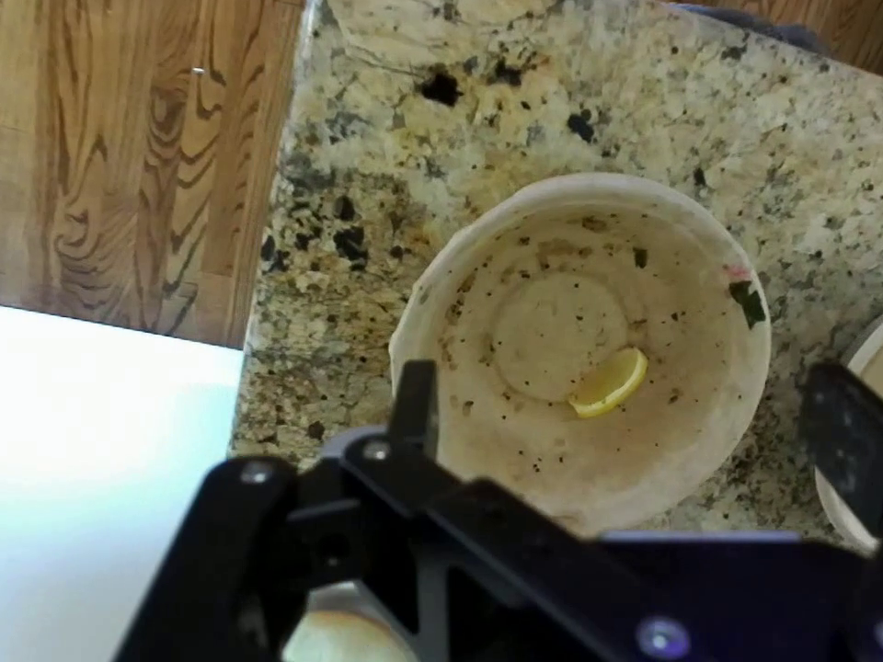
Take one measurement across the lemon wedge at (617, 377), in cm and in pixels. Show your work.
Physical size ≈ 5.4 cm
Edges: (575, 412), (645, 356)
Size in the image = √((645 − 575)² + (412 − 356)²) = 90 px
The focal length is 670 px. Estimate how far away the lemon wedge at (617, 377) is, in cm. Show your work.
Depth = focal length × physical size ÷ size in the image = 670 × 5.4 ÷ 90 = 40.2 cm
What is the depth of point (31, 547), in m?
0.817
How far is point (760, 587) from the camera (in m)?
0.087
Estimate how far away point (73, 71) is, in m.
1.294
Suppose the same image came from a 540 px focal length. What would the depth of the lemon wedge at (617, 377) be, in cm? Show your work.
Depth = focal length × physical size ÷ size in the image = 540 × 5.4 ÷ 90 = 32.4 cm
